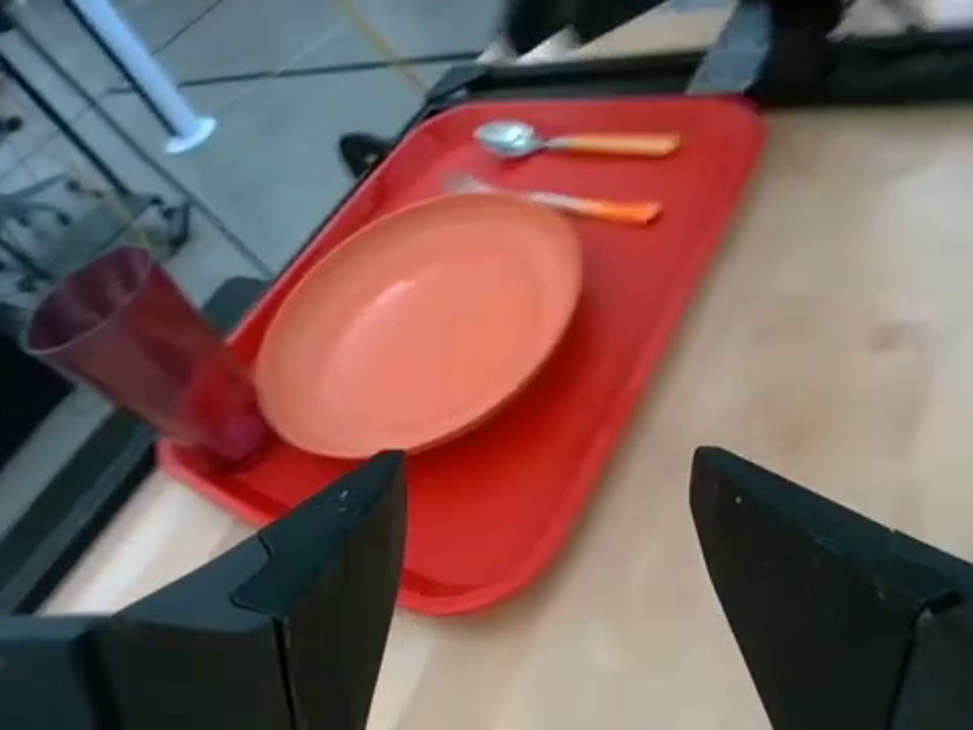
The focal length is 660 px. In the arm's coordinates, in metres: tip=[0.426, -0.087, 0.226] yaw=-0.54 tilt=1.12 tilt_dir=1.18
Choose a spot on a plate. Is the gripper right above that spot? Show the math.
Plate: at (420, 327)
Spot straight below the gripper: below the picture
Gap right in the picture ~ -0.135 m
Gap up in the picture ~ 0.309 m
Picture right, in the arm's axes = (cos(yaw), sin(yaw)) = (cos(-0.54), sin(-0.54)) = (0.858, -0.514)
Picture up, in the arm's axes = (-sin(yaw), cos(yaw)) = (0.514, 0.858)
Move = gap right * picture right + gap up * picture up = -0.135 * (0.858, -0.514) + 0.309 * (0.514, 0.858) = (0.043, 0.335) m
Goal = tip + move = (0.426, -0.087) + (0.043, 0.335) = (0.469, 0.248) m
Length of the move = sqrt(0.043**2 + 0.335**2) = 0.338 m
Lined up (within 0.02 m)? 0.338 >= 0.02, so no
